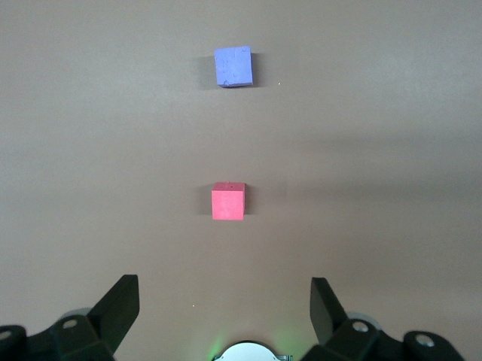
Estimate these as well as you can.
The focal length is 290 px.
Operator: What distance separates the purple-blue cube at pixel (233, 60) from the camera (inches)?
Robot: Approximately 19.3 inches.
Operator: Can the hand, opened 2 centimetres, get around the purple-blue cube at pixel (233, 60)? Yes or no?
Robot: no
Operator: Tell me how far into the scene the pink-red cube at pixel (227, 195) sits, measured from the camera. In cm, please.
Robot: I'd say 55.2 centimetres.
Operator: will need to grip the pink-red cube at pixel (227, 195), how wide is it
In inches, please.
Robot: Probably around 2.4 inches.
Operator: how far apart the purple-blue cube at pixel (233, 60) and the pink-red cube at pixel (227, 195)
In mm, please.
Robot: approx 238 millimetres
